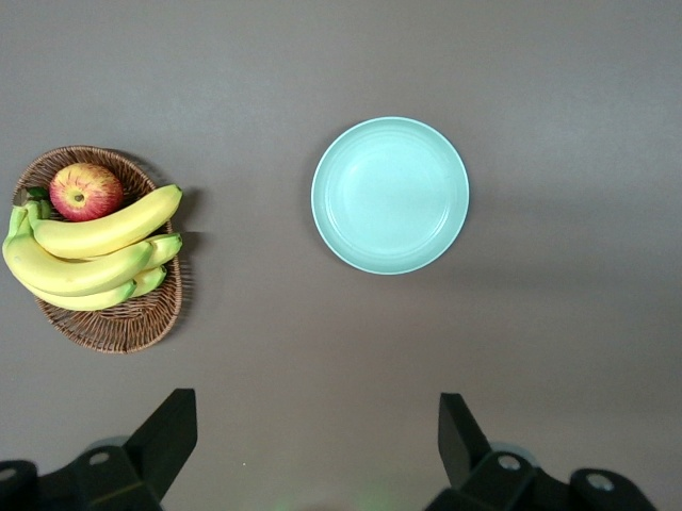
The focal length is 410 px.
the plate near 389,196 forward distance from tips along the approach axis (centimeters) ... 39
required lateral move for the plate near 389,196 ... right
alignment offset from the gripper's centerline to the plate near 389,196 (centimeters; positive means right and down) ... [7, -11]
